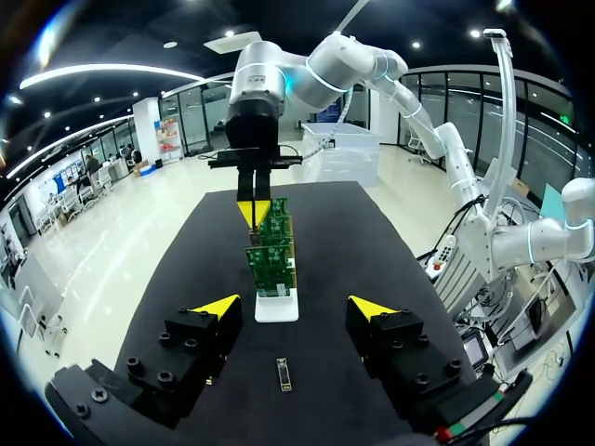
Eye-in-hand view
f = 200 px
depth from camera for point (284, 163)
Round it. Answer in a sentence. It's roughly 11 inches from the lens.
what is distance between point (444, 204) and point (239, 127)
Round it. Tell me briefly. Roughly 117 inches.
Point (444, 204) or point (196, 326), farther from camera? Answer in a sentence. The more distant is point (444, 204).
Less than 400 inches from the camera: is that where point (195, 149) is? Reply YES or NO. YES.
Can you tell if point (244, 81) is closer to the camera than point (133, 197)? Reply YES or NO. YES.
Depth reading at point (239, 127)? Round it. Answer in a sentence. I'd estimate 8 inches.
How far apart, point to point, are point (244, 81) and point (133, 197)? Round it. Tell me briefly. ~180 inches
